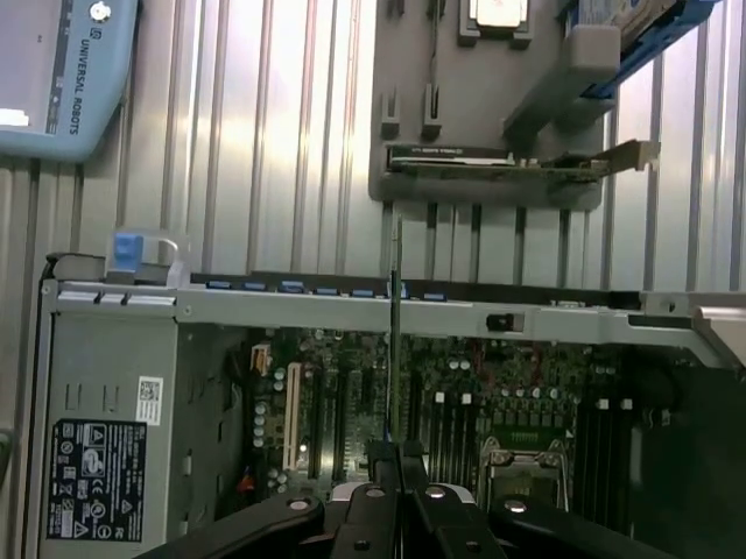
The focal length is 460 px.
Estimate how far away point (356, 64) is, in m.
0.41
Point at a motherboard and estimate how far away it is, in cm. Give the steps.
Position in the image: (508, 416)
Opposite edges: (246, 411), (627, 436)
Apparent size = √((627 − 246)² + (436 − 411)²) = 382 px
Actual size ≈ 32.6 cm
Depth = focal length × actual size / apparent size = 460 × 32.6 / 382 = 39.3 cm
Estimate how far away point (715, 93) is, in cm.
41.8
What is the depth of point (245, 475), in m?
0.36
